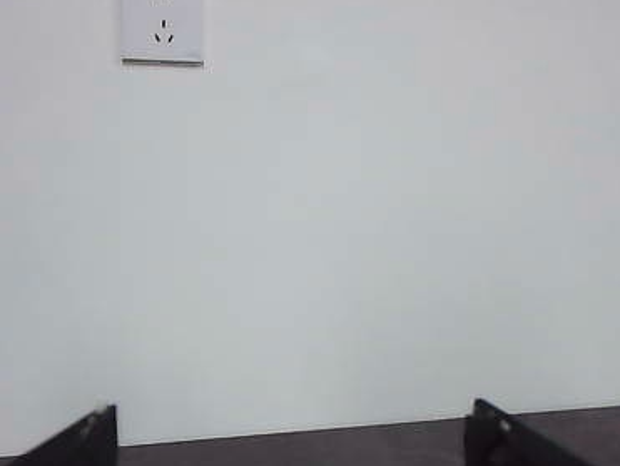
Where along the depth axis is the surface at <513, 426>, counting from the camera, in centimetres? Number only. 11.8
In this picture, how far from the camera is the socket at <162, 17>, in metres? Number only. 0.804
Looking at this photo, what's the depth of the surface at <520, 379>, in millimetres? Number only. 1053
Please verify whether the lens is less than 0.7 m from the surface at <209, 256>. no
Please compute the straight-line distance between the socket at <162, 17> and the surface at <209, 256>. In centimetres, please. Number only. 26.7
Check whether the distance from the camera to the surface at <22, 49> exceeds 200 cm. no
